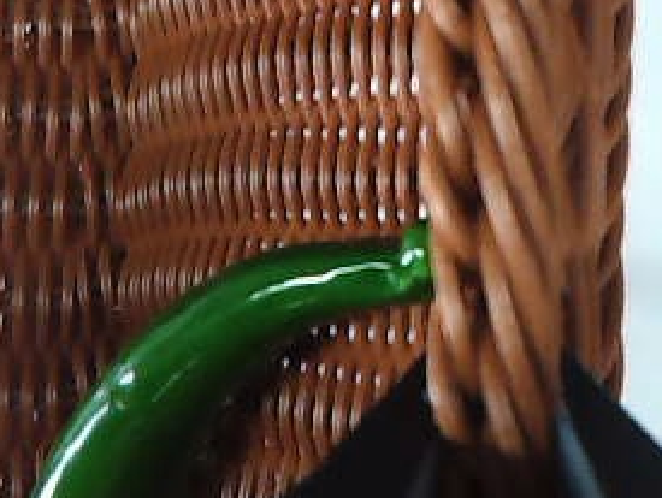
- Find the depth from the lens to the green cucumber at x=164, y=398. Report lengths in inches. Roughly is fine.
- ~8 inches.
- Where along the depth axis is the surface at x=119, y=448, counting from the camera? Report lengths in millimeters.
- ~192 millimeters.
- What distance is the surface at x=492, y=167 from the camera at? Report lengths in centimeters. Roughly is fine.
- ~11 centimeters.
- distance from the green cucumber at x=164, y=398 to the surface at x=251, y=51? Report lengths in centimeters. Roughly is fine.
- ~7 centimeters.
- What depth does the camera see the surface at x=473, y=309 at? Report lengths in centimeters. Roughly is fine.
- ~11 centimeters.
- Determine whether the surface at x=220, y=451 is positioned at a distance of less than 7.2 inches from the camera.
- No.
